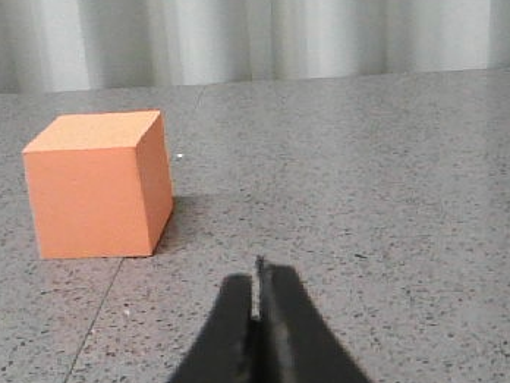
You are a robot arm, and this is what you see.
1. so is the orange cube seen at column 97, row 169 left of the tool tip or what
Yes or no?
yes
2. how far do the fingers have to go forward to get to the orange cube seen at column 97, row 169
23.9 centimetres
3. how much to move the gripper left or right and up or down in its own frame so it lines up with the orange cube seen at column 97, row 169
left: 8.1 centimetres and down: 7.9 centimetres
